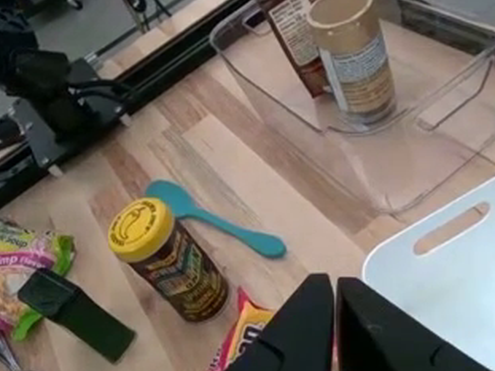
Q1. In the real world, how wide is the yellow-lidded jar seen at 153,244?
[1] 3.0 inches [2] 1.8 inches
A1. [2]

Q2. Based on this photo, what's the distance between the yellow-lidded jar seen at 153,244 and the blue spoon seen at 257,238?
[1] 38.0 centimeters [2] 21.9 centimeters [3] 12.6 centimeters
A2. [3]

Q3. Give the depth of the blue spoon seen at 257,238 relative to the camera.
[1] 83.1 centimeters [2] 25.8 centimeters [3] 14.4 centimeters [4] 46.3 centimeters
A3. [4]

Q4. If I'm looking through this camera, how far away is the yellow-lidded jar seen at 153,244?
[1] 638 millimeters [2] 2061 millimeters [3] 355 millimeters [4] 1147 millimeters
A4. [3]

